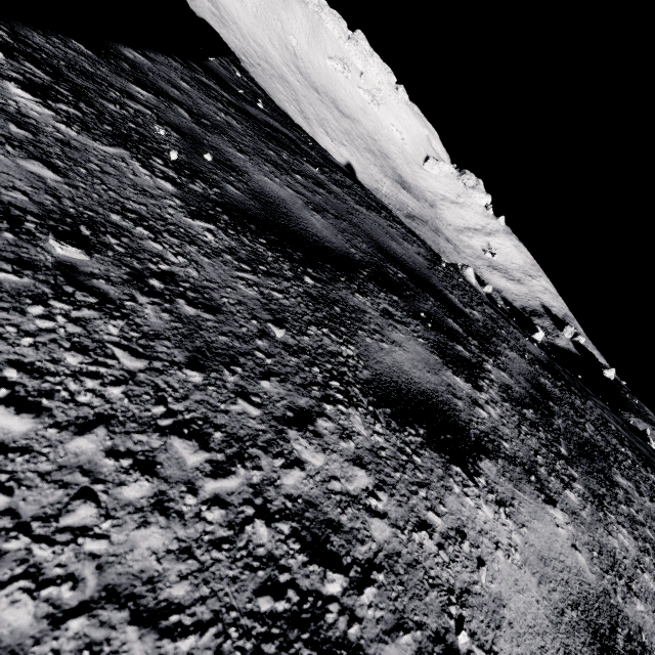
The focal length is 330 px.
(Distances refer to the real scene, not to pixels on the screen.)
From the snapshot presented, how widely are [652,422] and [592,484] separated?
10818 cm

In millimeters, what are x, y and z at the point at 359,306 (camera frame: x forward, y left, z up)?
(1782, -175, 114)

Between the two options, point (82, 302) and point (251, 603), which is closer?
point (251, 603)

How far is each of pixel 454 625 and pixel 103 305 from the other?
119 cm

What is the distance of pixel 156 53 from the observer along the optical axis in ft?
10.1

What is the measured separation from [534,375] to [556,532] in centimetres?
233

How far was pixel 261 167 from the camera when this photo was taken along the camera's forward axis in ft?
8.19

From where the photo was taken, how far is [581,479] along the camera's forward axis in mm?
2102

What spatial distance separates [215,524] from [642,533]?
2.84 meters

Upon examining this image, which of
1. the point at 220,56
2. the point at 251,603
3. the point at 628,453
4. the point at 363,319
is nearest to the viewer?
the point at 251,603

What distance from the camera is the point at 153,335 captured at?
833 millimetres

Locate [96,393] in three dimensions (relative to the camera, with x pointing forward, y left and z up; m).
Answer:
(0.66, 0.46, -0.13)

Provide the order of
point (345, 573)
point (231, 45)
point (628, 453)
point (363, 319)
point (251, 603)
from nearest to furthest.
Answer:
point (251, 603), point (345, 573), point (363, 319), point (628, 453), point (231, 45)

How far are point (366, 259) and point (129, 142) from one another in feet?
5.23

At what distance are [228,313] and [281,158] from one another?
8.67 ft

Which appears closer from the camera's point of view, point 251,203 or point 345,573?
point 345,573

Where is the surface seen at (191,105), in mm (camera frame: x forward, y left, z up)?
(2535, 1050, 1715)

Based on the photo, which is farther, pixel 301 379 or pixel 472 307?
pixel 472 307

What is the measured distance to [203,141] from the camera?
6.86 ft

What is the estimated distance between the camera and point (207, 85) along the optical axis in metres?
3.48

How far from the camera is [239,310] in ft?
3.67

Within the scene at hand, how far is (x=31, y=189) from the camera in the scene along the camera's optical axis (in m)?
0.91

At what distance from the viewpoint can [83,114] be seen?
1.39m
